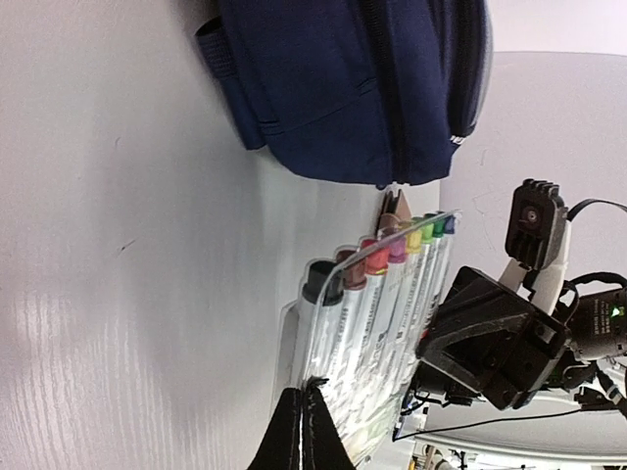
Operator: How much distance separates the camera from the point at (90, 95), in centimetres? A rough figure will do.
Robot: about 10 centimetres
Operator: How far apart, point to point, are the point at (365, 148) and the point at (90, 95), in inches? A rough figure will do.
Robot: about 6 inches
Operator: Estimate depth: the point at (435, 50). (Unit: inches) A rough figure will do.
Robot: about 5 inches
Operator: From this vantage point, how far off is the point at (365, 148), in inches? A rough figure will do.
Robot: about 8 inches
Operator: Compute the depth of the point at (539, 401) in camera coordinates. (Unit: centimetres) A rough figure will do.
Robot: about 60 centimetres
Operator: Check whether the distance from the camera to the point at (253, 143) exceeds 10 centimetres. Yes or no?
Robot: yes
